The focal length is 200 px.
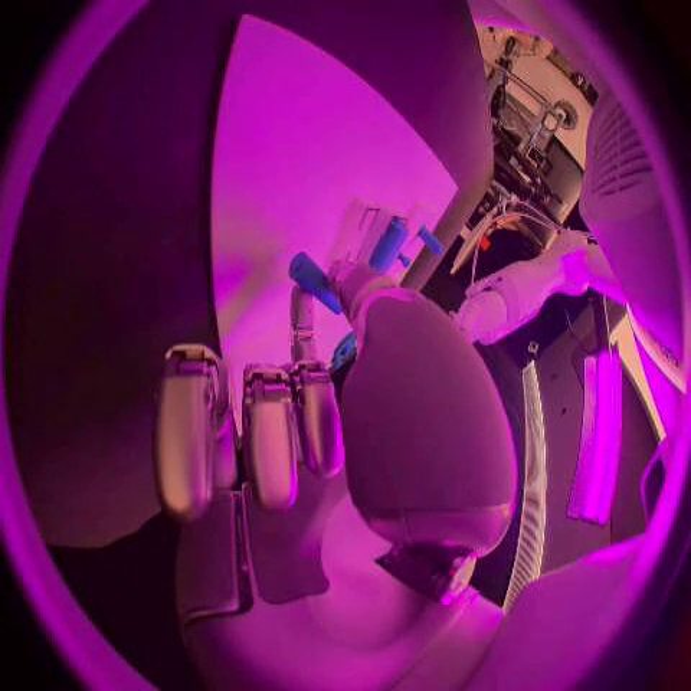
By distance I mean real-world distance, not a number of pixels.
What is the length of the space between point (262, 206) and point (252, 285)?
49 millimetres

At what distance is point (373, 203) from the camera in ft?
0.537

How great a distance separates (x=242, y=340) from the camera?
0.512 feet

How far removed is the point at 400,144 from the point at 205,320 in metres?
0.193

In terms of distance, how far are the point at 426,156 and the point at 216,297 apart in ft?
0.755

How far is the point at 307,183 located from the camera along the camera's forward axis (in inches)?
4.07

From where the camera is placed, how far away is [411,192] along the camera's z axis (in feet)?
0.627

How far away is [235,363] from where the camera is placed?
16.8 centimetres

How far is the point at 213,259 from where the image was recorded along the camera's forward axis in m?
0.092

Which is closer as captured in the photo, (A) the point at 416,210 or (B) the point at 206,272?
(B) the point at 206,272

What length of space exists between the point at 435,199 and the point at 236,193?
0.960 feet

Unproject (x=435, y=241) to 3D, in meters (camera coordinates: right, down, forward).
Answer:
(0.145, -0.127, 0.258)

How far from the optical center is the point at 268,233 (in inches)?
4.32

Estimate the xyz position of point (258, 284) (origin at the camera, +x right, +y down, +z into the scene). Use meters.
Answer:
(-0.061, -0.036, 0.132)

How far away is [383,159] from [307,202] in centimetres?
7.5

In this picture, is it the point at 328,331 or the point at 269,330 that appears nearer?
the point at 269,330

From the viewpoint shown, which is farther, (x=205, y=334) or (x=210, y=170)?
(x=205, y=334)

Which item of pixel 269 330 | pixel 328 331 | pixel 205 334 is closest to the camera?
pixel 205 334

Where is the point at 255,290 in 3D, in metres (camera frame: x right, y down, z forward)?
(-0.063, -0.033, 0.133)

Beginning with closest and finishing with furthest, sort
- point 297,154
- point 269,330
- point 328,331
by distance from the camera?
point 297,154 < point 269,330 < point 328,331

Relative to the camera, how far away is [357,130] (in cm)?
9.6

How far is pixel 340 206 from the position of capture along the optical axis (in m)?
0.138

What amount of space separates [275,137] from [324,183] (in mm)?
47
